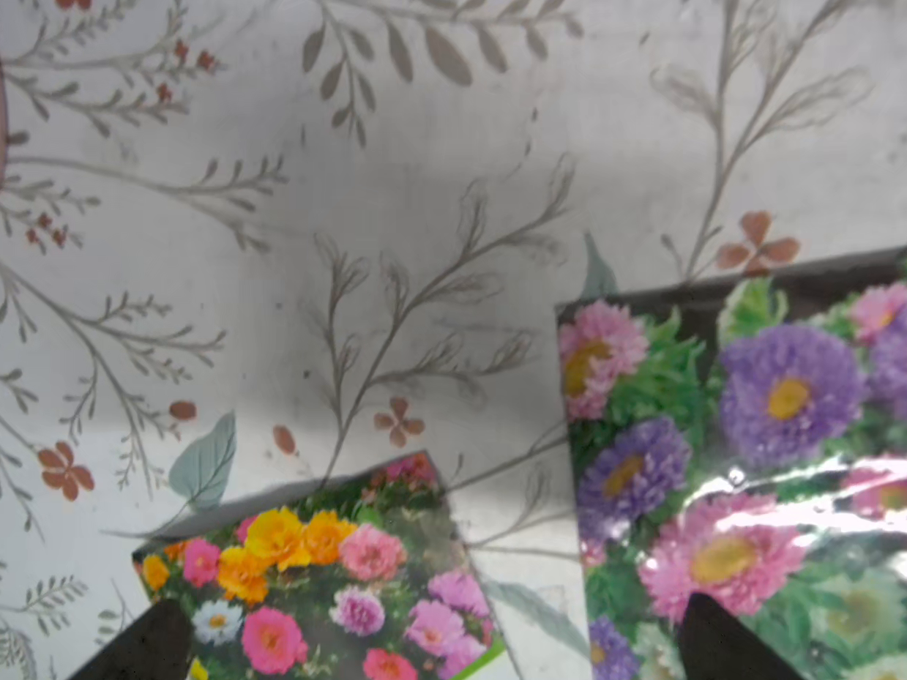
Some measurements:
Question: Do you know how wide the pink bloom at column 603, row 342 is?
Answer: Roughly 18 mm

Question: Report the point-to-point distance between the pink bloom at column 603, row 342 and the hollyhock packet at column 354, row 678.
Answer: Roughly 115 mm

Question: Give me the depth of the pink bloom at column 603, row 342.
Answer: Roughly 111 mm

